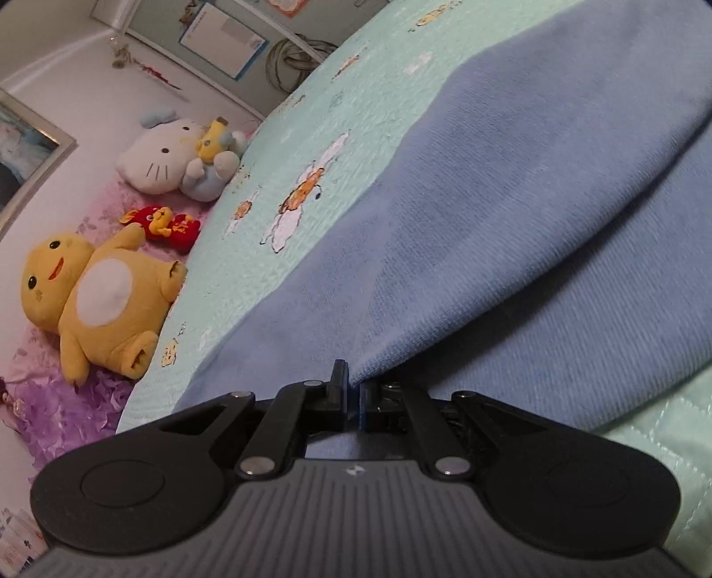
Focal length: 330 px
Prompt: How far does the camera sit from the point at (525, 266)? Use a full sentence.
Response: The point at (525, 266) appears at a camera distance of 100 millimetres.

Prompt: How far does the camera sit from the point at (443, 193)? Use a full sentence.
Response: The point at (443, 193) appears at a camera distance of 129 millimetres.

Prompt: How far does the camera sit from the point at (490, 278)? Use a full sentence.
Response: The point at (490, 278) appears at a camera distance of 106 millimetres.

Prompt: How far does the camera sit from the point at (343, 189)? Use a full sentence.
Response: The point at (343, 189) appears at a camera distance of 341 millimetres.

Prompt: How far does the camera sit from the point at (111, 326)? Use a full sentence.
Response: The point at (111, 326) appears at a camera distance of 797 millimetres.

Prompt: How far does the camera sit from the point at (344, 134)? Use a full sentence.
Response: The point at (344, 134) appears at a camera distance of 445 millimetres.

